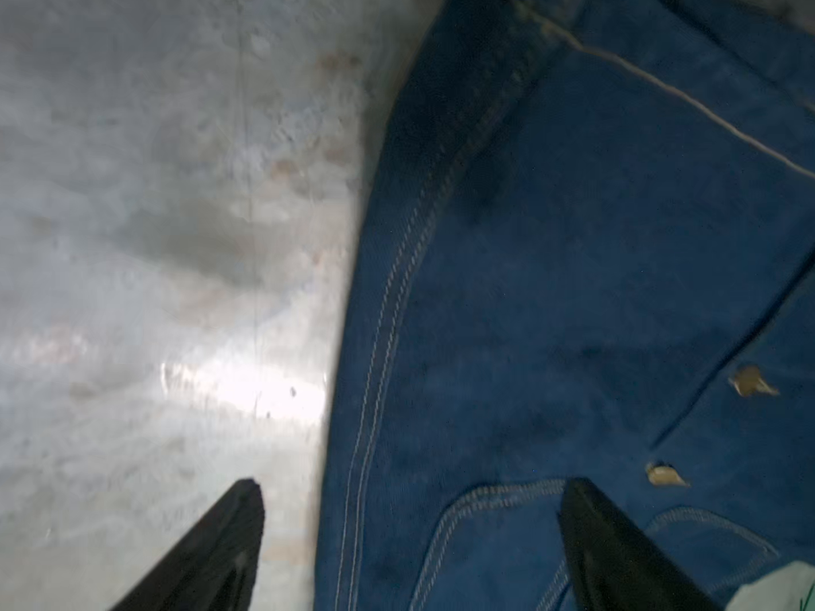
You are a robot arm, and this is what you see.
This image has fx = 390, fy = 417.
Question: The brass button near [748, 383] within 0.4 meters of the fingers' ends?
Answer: Yes.

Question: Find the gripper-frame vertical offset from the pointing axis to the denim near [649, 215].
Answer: 0.037 meters up.

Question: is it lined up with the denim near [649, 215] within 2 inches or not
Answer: No.

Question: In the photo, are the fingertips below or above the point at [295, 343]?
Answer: Below.

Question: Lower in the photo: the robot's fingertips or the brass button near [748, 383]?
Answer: The robot's fingertips.

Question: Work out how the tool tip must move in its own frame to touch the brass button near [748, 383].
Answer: 0.185 meters right, then 0.061 meters down, then 0.100 meters forward.

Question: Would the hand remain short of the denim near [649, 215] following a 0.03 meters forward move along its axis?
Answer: Yes.

